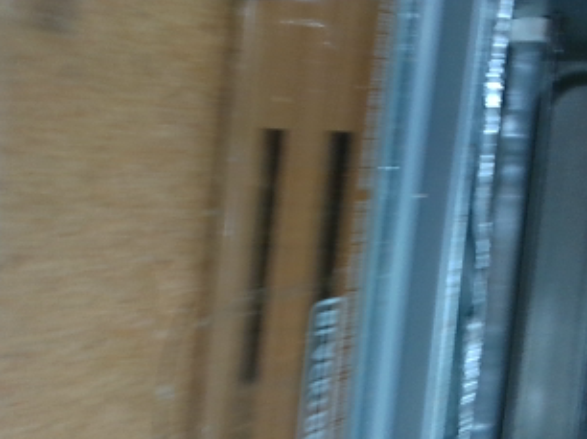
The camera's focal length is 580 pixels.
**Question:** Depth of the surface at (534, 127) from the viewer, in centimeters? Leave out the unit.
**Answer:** 28.2

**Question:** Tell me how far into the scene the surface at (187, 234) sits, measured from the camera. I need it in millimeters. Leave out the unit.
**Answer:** 200

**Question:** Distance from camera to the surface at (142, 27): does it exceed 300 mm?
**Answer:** no

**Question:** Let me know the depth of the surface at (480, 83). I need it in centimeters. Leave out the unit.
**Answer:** 17.9

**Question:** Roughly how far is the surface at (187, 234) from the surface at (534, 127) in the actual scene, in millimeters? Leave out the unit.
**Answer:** 179

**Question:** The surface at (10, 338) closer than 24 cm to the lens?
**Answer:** yes

